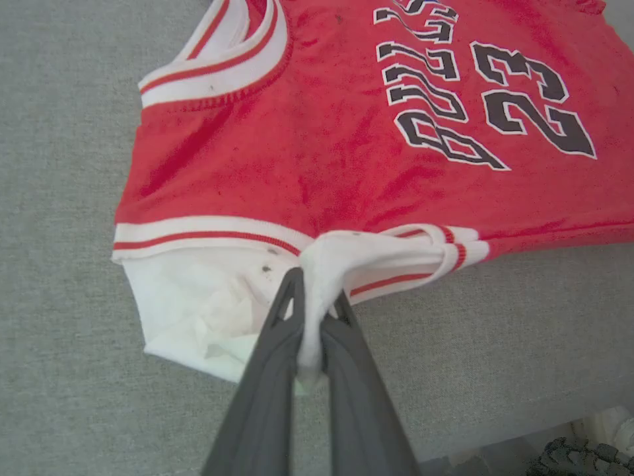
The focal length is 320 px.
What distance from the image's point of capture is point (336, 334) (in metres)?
0.076

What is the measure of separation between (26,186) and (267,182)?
112 mm

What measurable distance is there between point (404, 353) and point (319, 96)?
0.157 metres

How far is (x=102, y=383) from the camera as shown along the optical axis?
0.448 ft

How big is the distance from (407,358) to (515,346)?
0.071 meters

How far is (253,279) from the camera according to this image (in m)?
0.139

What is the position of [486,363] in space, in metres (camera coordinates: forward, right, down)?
(0.177, 0.096, 0.072)

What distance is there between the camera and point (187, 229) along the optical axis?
0.147 meters

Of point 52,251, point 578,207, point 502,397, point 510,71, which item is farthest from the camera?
point 510,71

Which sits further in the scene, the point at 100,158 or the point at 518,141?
the point at 518,141

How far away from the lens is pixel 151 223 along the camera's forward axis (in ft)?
0.483

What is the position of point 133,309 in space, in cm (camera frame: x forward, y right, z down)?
(14.6, -8.3, 3.2)

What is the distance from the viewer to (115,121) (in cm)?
16.8

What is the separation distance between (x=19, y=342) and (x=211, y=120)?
0.437ft

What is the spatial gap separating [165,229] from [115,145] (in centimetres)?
5.6

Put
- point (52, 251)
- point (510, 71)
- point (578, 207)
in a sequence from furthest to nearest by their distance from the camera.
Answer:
point (510, 71) → point (578, 207) → point (52, 251)

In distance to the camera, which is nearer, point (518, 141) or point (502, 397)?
point (502, 397)

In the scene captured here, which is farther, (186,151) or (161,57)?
(161,57)

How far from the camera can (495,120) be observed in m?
0.222

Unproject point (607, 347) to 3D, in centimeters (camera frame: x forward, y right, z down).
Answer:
(19.9, 19.1, 7.2)

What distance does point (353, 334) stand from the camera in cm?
7.6

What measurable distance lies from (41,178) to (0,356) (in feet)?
0.266

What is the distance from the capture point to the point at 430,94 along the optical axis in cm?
21.5
